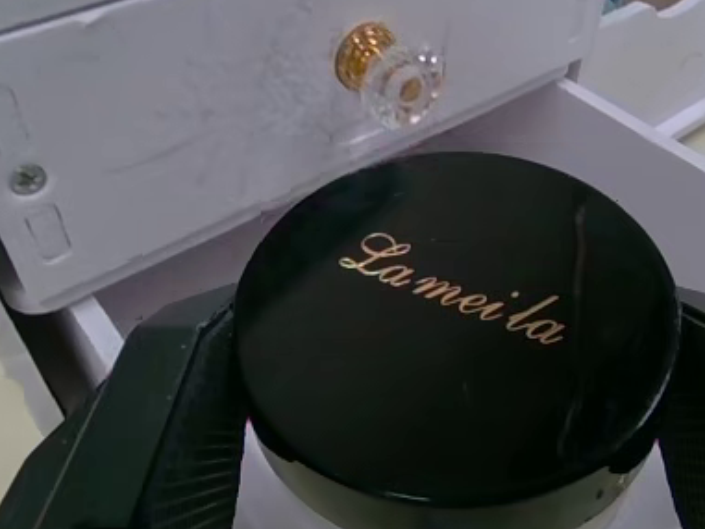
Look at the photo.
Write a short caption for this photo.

Gripper holding a round cosmetic container over an open drawer

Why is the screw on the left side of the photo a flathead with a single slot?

It isn't a single-slot screw; its head has a cross-shaped recess.

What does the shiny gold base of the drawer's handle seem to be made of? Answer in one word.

Metal

From where this photo was taken, how far away is the spot at pixel (x=100, y=424)?

0.066 meters from the camera.

Camera-to-compact @ (x=456, y=326) range?

It's roughly 0.081 meters from the lens.

Determine the distance from the spot at pixel (x=32, y=124) to the compact @ (x=456, y=326).

My estimate is 0.073 meters.

